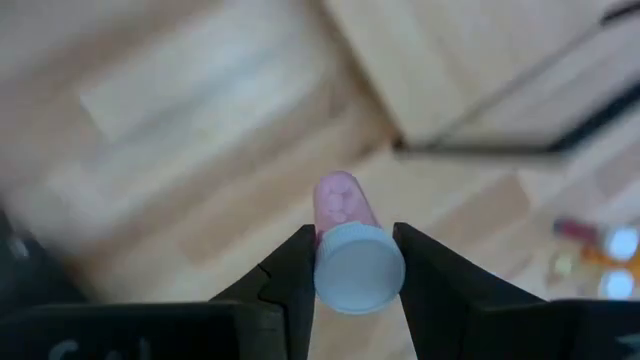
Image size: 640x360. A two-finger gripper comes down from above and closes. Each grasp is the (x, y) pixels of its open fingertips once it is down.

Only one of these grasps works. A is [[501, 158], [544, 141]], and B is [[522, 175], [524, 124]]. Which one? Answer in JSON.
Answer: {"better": "B", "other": "slips"}

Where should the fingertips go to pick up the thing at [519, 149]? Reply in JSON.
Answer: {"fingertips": [[518, 167], [519, 131]]}

